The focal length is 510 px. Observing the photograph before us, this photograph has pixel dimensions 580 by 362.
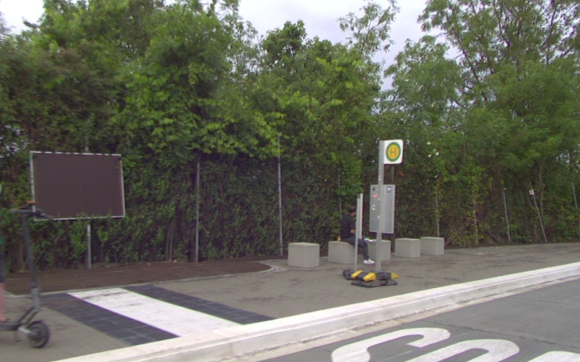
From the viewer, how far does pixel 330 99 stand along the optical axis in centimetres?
1415

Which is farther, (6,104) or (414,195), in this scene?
(414,195)

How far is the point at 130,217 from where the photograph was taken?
403 inches

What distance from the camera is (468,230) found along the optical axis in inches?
781

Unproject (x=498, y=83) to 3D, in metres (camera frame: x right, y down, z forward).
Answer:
(8.25, -3.75, 22.28)

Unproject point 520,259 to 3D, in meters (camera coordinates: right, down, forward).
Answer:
(6.08, 2.04, 14.66)

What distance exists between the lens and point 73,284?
744 centimetres

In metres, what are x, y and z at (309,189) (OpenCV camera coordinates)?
(0.51, 0.25, 14.72)

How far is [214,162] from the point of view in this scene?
1192 cm

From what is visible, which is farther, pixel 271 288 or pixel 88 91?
pixel 88 91

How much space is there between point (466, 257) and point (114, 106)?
32.8 ft

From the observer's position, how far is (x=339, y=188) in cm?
1508

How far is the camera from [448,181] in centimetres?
1920

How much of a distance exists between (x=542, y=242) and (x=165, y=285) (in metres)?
18.0

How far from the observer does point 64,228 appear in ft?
31.2

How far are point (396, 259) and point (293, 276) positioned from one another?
14.9 ft

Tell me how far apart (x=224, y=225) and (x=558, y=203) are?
18608 millimetres

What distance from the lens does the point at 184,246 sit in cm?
1138

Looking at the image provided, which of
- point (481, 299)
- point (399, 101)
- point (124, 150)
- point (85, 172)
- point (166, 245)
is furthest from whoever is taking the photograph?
point (399, 101)

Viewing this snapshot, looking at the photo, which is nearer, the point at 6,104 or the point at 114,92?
the point at 6,104

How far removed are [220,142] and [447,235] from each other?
10.6 m

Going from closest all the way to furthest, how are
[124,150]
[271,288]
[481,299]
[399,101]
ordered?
[271,288]
[481,299]
[124,150]
[399,101]

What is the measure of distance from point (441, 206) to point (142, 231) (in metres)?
11.6
